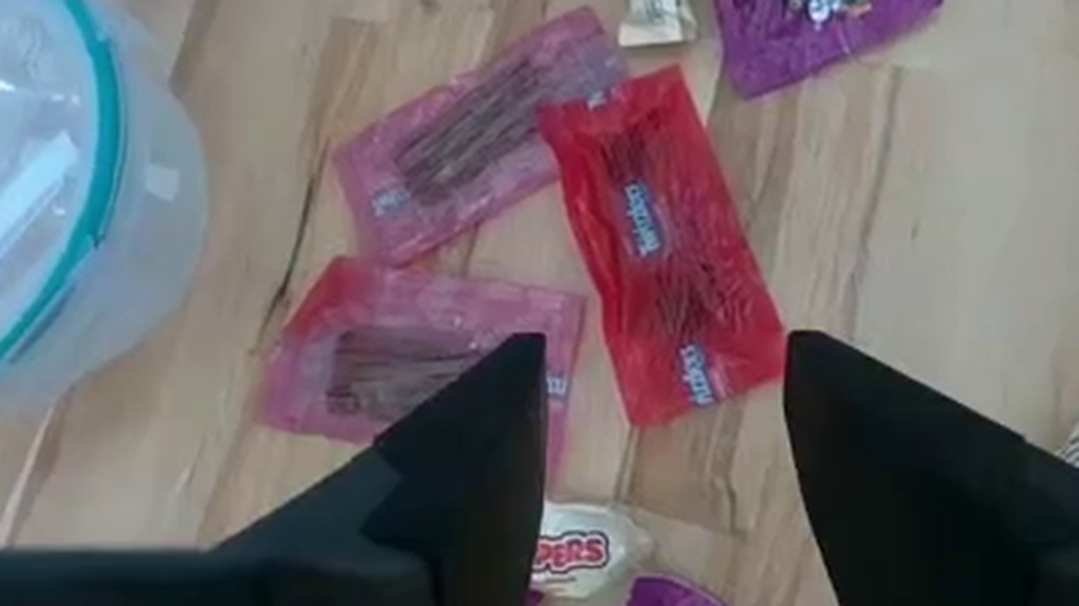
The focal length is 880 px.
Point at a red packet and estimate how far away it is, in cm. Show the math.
Position in the image: (688, 309)
Edge pixels: (615, 89), (715, 401)
Size in pixels = √((715 - 615)² + (401 - 89)²) = 328 px
Actual size ≈ 11.3 cm
Distance = focal length × actual size / size in pixels = 880 × 11.3 / 328 = 30.3 cm
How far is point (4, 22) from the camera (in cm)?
28.7
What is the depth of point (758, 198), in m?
0.295
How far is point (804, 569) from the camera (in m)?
0.266
